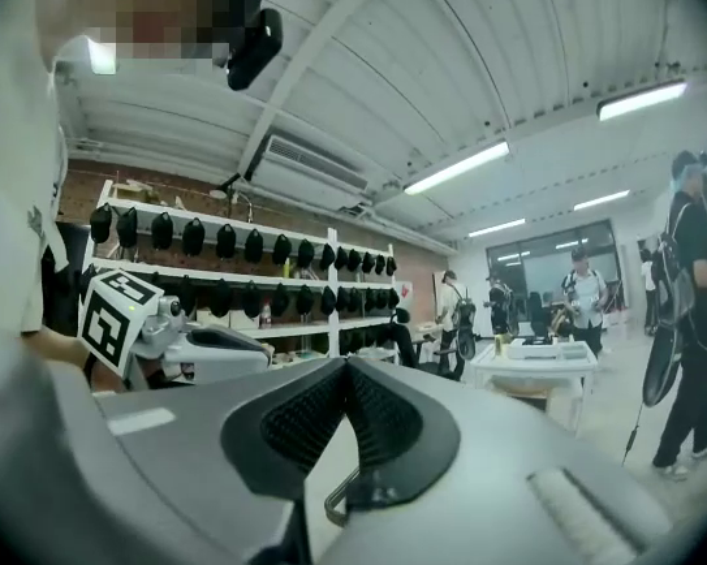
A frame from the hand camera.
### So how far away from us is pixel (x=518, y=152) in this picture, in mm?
Estimated at 1667 millimetres.

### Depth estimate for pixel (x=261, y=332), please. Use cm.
It's about 140.3 centimetres away.

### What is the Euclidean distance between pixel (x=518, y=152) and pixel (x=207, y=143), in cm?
It comes to 361.2 centimetres.

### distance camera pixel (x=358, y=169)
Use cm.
It's about 222.6 centimetres away.

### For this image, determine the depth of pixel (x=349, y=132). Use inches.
Approximately 63.6 inches.

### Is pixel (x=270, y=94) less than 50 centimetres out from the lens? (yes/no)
No

